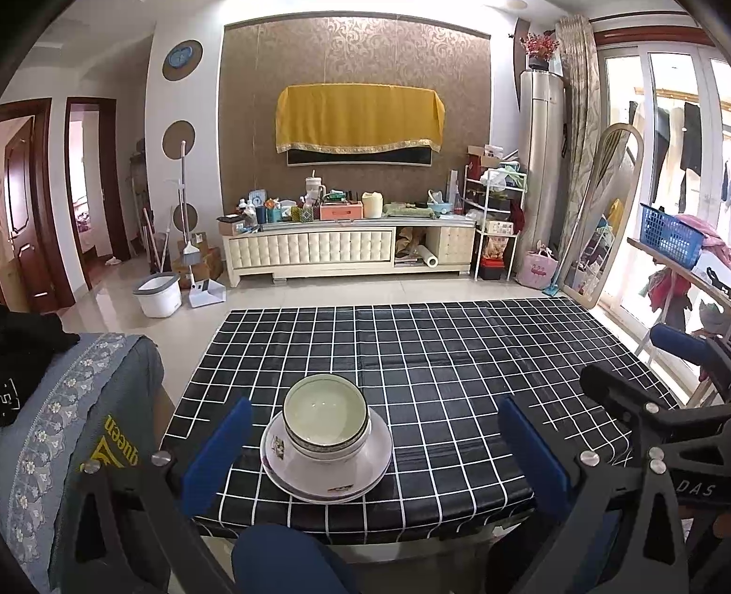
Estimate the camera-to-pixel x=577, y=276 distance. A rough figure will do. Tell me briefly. I'd estimate 189 centimetres.
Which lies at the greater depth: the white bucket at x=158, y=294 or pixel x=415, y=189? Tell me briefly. The farther one is pixel x=415, y=189.
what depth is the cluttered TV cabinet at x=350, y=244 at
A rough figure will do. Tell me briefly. I'd estimate 186 centimetres.
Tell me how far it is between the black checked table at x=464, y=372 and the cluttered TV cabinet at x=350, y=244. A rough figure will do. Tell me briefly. I'd say 142 centimetres.
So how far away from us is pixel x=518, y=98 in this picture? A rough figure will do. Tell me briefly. That's 170 centimetres.
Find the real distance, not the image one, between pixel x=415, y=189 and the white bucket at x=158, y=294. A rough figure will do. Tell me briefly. Looks like 190 centimetres.
